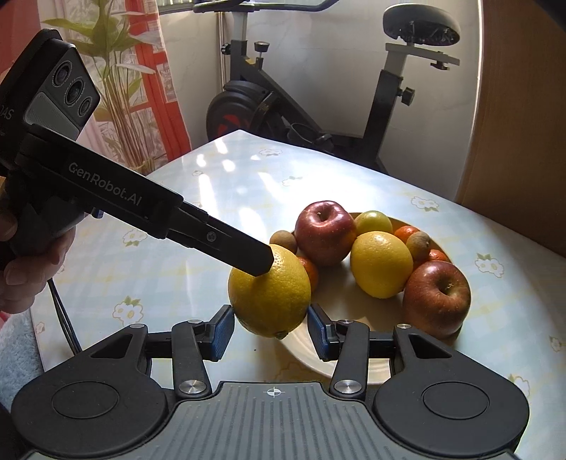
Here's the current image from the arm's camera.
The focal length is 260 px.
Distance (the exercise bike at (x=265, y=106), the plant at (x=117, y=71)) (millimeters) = 540
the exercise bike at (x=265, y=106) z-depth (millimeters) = 865
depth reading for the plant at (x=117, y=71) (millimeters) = 568
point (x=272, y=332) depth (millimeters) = 136
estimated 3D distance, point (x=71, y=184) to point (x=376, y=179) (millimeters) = 422
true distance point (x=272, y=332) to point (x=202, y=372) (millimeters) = 74
